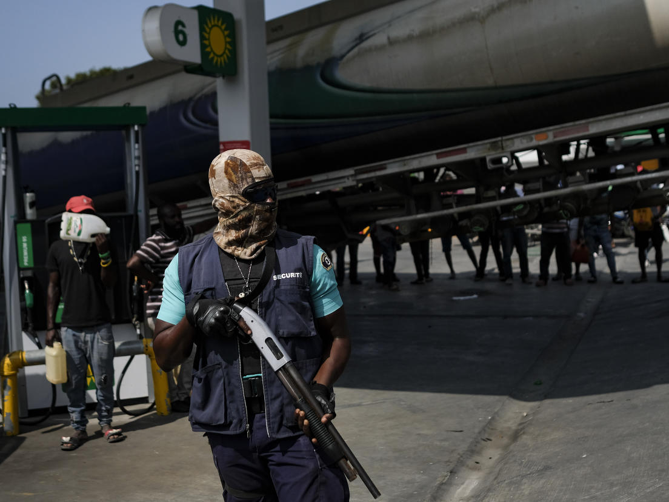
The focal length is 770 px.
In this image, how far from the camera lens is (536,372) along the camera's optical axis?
24.4 feet

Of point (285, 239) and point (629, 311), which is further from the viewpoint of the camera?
point (629, 311)

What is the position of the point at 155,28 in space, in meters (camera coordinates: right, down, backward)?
(-1.61, -2.00, -6.93)

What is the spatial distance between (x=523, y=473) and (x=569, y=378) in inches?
100.0

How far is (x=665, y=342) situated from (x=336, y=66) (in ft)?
14.9

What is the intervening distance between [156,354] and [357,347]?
654cm

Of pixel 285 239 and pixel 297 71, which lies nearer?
pixel 285 239

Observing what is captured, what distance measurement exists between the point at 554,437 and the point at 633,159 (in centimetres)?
404

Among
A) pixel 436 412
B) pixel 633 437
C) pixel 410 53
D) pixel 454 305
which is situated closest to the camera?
pixel 633 437

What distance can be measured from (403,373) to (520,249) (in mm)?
6570

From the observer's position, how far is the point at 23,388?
6476 millimetres

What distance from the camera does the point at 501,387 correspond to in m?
6.92

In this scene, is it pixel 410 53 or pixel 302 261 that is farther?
pixel 410 53

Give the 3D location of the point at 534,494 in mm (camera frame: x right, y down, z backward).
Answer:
(1142, 1387, -4375)

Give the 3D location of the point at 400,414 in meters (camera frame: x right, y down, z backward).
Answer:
(0.54, 1.33, -6.27)

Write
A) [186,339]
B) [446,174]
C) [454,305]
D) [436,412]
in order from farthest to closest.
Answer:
[454,305], [446,174], [436,412], [186,339]

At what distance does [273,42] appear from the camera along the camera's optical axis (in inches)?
368

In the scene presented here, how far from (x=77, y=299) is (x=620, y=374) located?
4.66 meters

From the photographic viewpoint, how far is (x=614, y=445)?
4931mm

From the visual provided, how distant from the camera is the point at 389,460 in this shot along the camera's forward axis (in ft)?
17.0

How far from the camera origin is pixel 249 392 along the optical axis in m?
2.63

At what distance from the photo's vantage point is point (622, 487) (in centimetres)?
423

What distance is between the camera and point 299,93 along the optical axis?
29.2 feet
